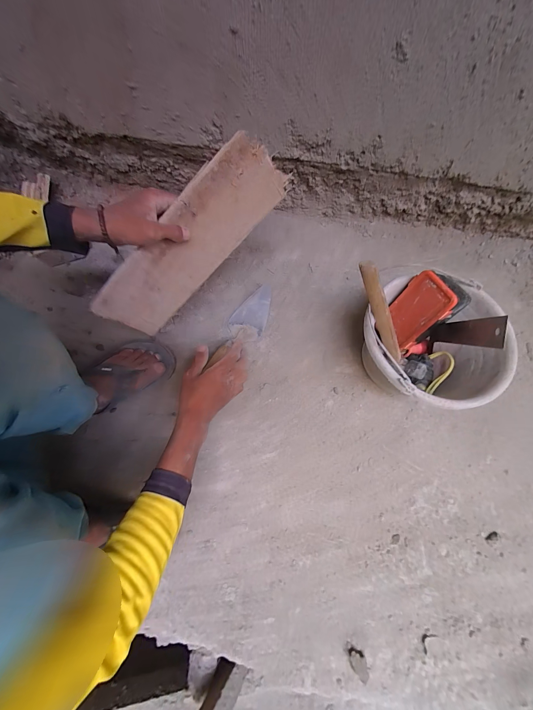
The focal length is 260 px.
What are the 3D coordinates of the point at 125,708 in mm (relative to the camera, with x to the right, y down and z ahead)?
(-266, 669, 503)

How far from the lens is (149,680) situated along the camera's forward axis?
54.3 centimetres

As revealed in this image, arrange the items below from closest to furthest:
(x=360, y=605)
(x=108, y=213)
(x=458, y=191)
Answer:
1. (x=108, y=213)
2. (x=360, y=605)
3. (x=458, y=191)

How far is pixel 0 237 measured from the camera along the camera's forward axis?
1.032ft

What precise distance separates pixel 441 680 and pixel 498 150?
0.91m

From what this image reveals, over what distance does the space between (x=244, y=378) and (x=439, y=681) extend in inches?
23.33

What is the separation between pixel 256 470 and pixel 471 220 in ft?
2.49

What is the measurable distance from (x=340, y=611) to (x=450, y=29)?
0.90m

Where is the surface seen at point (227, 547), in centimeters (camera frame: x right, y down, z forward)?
(-7.1, 35.8, 48.8)

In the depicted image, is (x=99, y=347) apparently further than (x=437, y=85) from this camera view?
Yes

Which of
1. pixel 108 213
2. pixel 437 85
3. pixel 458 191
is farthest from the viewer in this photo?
pixel 458 191

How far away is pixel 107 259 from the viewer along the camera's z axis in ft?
2.13

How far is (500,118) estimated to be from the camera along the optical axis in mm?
410

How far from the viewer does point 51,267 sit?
63.4 centimetres

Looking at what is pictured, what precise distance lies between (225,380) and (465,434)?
1.668 feet

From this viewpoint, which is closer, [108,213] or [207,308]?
[108,213]

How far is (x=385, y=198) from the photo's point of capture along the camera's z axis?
59.2 cm

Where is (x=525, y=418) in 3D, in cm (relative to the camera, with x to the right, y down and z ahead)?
(54.6, 13.2, 53.9)

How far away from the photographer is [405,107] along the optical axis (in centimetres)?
41.7

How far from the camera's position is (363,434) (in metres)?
0.54

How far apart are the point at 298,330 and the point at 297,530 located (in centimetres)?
40.3

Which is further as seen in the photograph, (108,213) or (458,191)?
(458,191)

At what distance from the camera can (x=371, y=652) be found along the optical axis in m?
0.44
